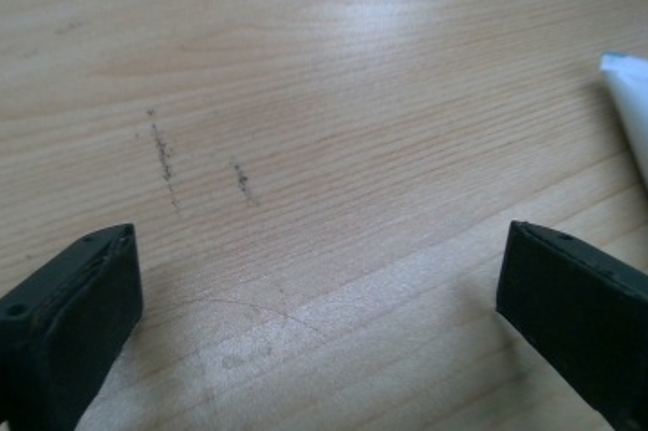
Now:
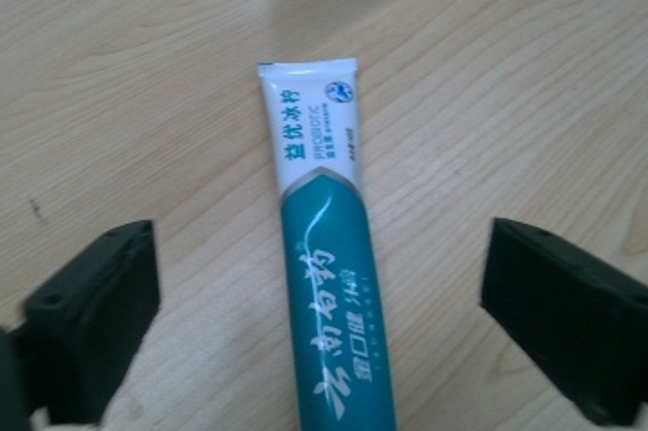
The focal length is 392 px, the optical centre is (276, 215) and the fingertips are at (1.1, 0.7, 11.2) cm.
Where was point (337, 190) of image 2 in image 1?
out of view
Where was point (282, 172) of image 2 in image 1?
out of view
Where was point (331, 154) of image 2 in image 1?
out of view
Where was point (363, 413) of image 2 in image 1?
out of view
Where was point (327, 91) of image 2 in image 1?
out of view
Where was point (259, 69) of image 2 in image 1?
[601, 60]
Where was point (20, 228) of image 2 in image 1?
[216, 201]
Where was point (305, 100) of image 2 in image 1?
out of view
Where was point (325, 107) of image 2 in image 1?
out of view
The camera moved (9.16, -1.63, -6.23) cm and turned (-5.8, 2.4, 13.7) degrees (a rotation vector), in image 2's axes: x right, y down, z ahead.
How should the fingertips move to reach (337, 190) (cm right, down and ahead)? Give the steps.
Same point in image 1: out of view, so can't triangulate
Depth ≈ 14.9 cm
Right of the camera = (x − centre x) × depth / focal length = (337 − 276) × 14.9 / 392 = 2.3 cm
Down from the camera = (y − centre y) × depth / focal length = (190 − 215) × 14.9 / 392 = -1.0 cm
Offset = (right, down, depth) − fingertips = (2.3, -1.0, 14.9) − (1.1, 0.7, 11.2) = (1.2, -1.7, 3.7) cm
Between the fingers? no
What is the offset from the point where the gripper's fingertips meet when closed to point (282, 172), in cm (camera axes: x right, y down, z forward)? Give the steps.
Same point in image 1: out of view, so can't triangulate
Depth ≈ 15.6 cm
Right of the camera = (x − centre x) × depth / focal length = (282 − 276) × 15.6 / 392 = 0.2 cm
Down from the camera = (y − centre y) × depth / focal length = (172 − 215) × 15.6 / 392 = -1.7 cm
Offset = (right, down, depth) − fingertips = (0.2, -1.7, 15.6) − (1.1, 0.7, 11.2) = (-0.9, -2.4, 4.4) cm
Between the fingers? no
